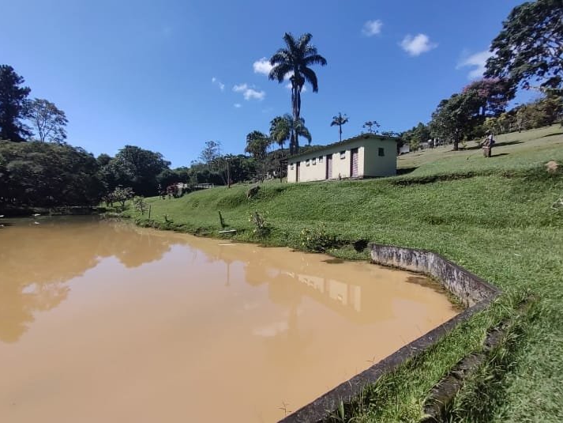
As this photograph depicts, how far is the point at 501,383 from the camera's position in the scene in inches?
93.6

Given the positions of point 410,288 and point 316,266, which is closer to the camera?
point 410,288

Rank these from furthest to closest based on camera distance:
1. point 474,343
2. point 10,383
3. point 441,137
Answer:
point 441,137
point 10,383
point 474,343

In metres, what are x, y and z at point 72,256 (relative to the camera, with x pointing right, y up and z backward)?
(-8.14, -1.75, -11.17)

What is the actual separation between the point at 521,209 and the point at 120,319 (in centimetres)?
1163

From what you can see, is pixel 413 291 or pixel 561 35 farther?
pixel 561 35

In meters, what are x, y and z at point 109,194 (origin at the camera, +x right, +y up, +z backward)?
(-23.15, 2.33, -38.65)

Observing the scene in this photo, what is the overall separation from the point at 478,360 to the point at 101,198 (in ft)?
140

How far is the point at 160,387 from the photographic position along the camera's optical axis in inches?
132

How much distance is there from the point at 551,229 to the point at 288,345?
8.41m

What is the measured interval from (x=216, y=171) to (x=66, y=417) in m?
47.5

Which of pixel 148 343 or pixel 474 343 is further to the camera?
pixel 148 343

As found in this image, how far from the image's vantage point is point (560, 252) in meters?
5.77

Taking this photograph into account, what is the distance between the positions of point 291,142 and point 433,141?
20.6 metres

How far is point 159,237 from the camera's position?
51.6ft

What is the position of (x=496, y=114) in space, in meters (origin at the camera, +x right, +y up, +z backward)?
(24.16, 10.92, -32.42)

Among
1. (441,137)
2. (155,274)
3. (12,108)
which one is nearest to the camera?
(155,274)

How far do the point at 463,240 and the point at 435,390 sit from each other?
22.7 feet

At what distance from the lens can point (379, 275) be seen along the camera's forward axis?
289 inches

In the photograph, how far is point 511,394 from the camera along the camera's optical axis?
2272 millimetres

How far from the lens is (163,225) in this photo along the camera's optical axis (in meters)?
18.7

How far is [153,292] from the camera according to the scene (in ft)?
22.3

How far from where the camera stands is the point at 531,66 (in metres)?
25.1
